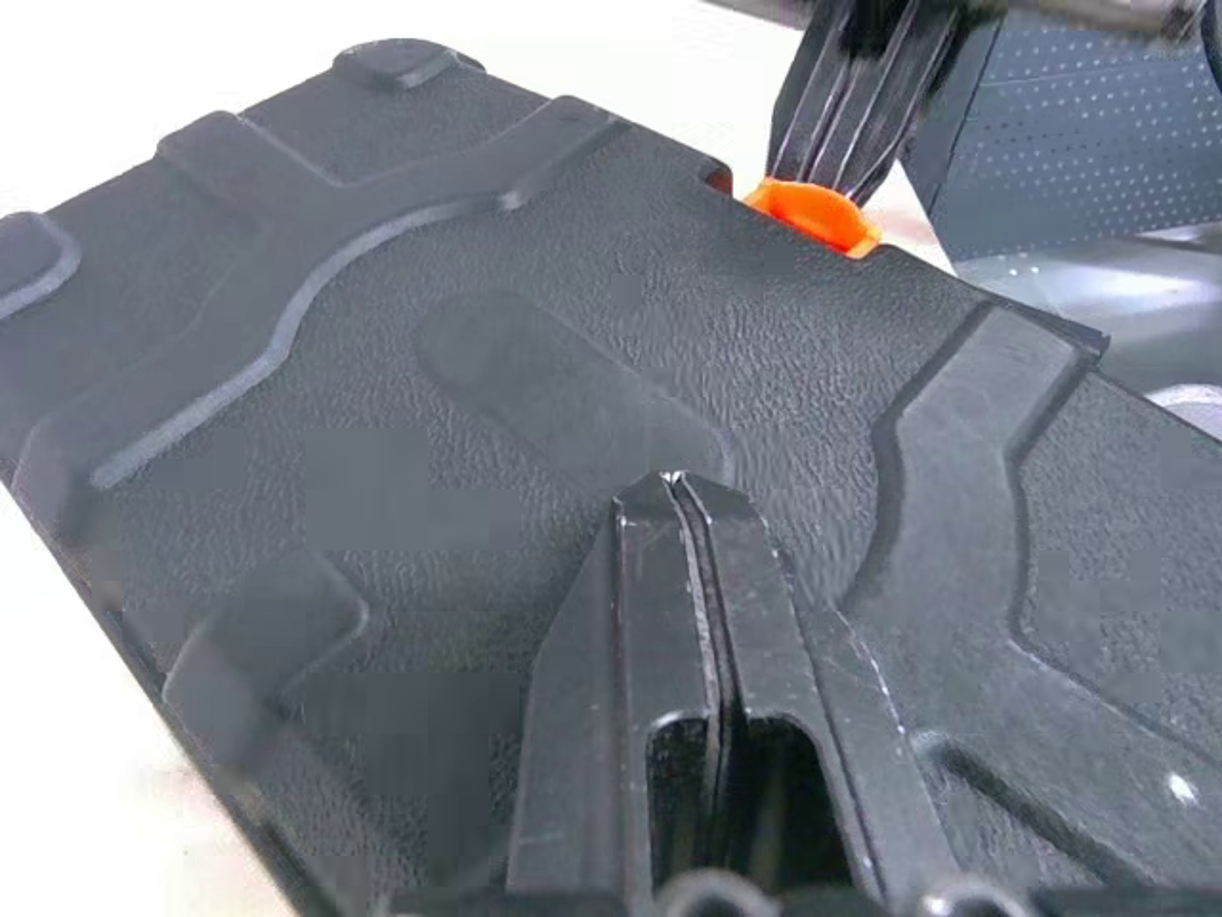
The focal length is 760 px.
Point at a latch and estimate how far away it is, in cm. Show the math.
Pixel: (814, 209)
Endpoints: (760, 182), (878, 244)
Apparent size = √((878 - 760)² + (244 - 182)²) = 133 px
Physical size ≈ 3.1 cm
Distance = focal length · physical size / apparent size = 760 · 3.1 / 133 = 17.7 cm
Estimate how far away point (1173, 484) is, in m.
0.12
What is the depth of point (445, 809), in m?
0.09
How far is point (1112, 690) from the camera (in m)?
0.10
